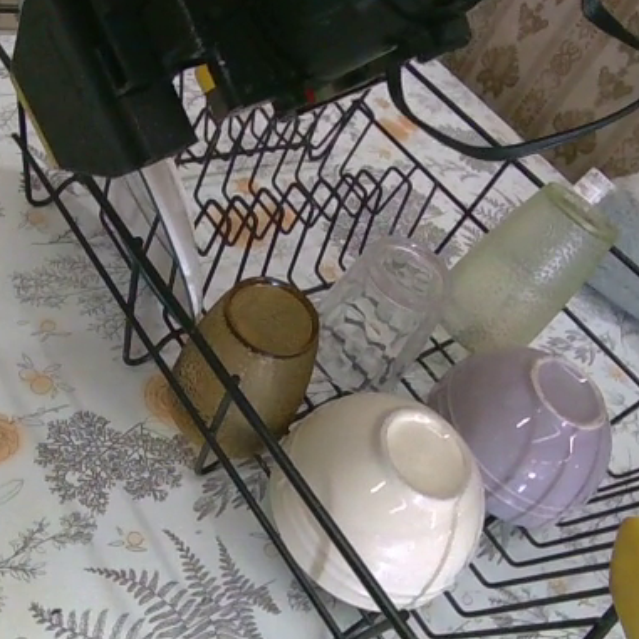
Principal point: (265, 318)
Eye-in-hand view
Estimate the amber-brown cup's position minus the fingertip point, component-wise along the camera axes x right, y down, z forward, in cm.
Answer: (-0.3, -2.9, 21.5)
